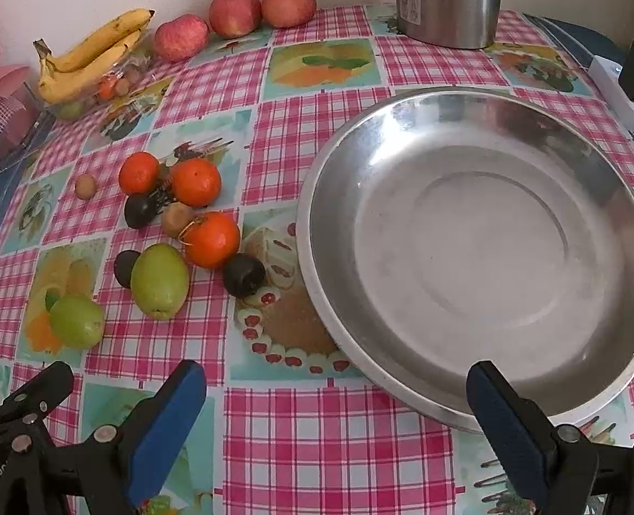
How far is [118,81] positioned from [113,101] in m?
0.032

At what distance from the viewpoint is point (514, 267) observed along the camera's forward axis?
0.580 ft

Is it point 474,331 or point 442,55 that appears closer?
point 474,331

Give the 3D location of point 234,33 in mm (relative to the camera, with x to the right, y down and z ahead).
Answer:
(-118, -312, 377)

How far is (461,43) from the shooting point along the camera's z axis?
29.2 cm

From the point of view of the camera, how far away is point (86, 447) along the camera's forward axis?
0.186 feet

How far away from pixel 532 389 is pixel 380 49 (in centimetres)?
34.4

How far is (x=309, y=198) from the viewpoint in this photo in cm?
18.4

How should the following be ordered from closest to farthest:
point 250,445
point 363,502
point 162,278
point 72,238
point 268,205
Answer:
point 363,502 → point 250,445 → point 162,278 → point 268,205 → point 72,238

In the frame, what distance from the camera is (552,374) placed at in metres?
0.141

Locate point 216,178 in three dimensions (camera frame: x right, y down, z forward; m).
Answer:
(-0.072, -0.057, 0.227)

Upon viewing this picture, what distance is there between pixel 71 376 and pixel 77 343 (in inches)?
2.11

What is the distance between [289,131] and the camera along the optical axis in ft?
0.857

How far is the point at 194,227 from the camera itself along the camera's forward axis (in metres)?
0.190

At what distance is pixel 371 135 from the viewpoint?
215 millimetres

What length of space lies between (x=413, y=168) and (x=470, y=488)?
20.3 cm

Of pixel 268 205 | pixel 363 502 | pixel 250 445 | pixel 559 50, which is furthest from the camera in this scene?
pixel 559 50

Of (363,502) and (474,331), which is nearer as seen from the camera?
(363,502)

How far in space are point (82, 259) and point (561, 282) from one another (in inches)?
14.47

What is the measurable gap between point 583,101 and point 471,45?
0.140m

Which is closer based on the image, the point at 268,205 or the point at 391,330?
the point at 391,330

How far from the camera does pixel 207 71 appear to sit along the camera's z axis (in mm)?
343

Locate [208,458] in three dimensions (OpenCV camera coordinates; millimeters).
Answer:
(-62, 111, 154)
